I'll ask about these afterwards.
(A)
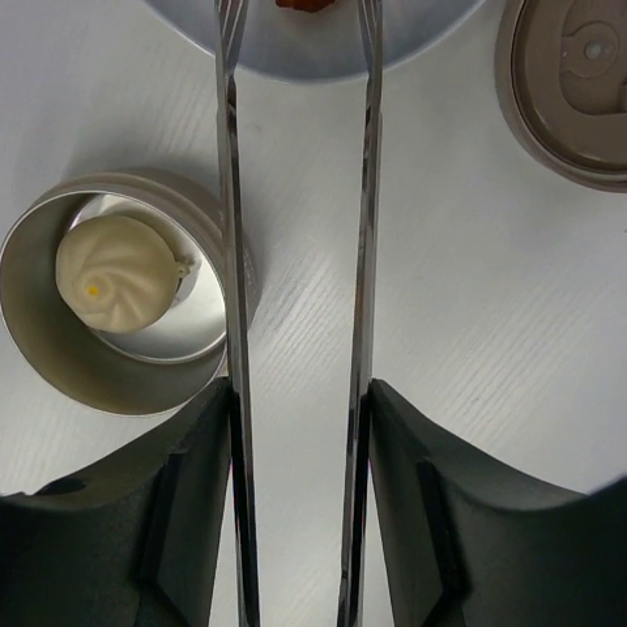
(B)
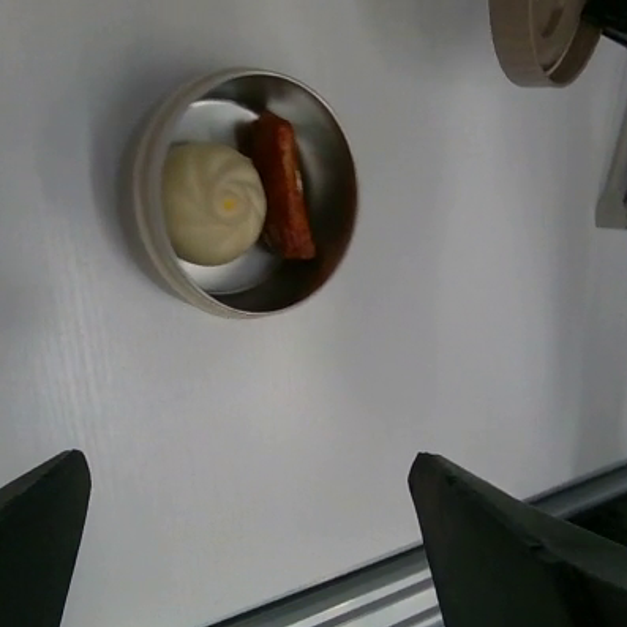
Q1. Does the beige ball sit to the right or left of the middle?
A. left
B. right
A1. A.

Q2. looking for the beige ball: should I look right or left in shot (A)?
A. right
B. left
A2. B.

